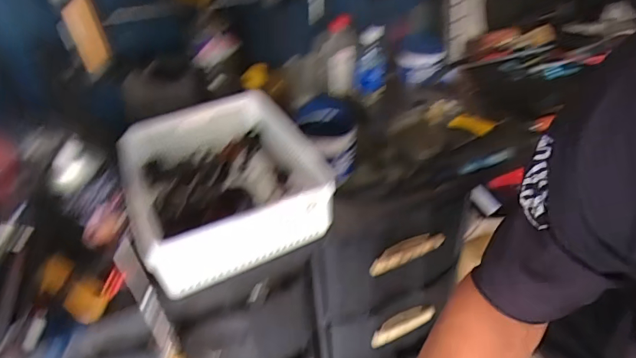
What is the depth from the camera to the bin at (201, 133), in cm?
65.1
